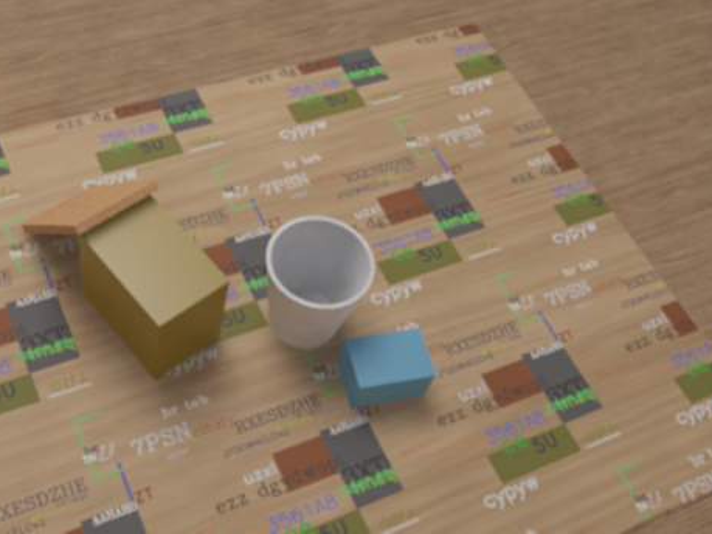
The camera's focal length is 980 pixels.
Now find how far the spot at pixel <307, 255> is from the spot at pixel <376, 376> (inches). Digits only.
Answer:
4
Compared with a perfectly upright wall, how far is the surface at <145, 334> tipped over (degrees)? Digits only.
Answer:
0
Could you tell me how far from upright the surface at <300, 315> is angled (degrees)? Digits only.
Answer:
8
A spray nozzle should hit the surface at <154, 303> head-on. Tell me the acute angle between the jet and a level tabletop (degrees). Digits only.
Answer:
89
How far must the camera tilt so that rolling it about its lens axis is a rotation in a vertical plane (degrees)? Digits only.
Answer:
55
